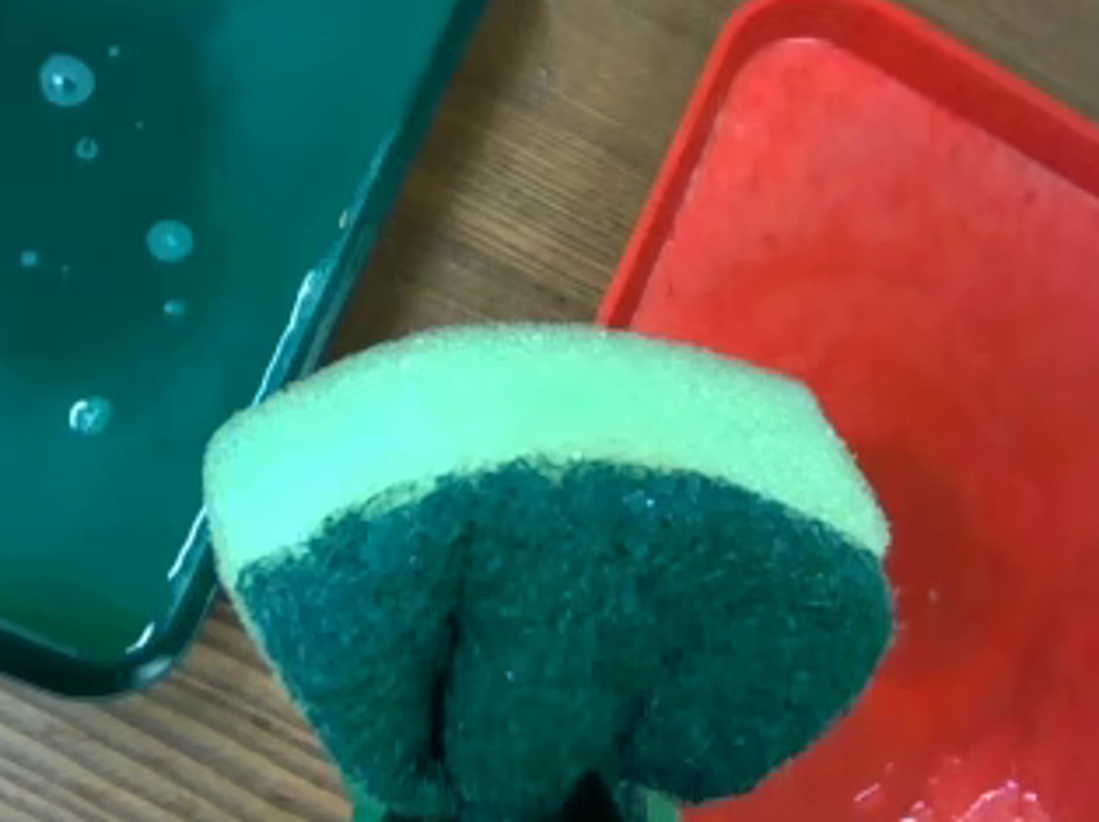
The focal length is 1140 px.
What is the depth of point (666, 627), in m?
0.08
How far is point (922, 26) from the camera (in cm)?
38.2
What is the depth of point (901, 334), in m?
0.38
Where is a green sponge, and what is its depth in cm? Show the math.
Position in the image: (551, 533)
Edges: (341, 768), (882, 530)
Span in pixels = sqrt((882 - 341)^2 + (768 - 530)^2) = 591 px
True span ≈ 4.3 cm
Distance = focal length * true span / span in pixels = 1140 * 4.3 / 591 = 8.3 cm
